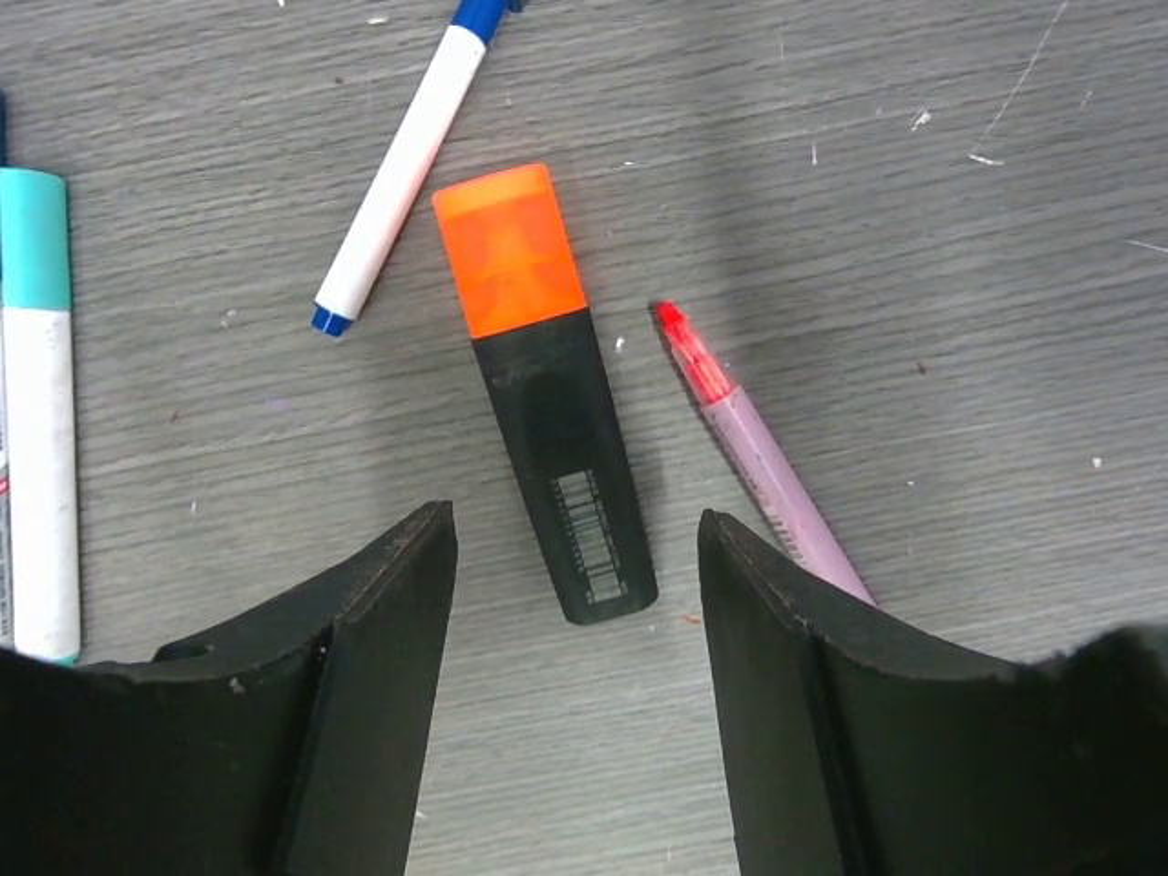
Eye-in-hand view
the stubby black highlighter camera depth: 15.5 centimetres
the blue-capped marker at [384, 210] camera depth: 15.8 centimetres
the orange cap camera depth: 15.1 centimetres
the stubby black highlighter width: 2.6 centimetres
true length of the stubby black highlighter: 10.4 centimetres
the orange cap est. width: 2.6 centimetres
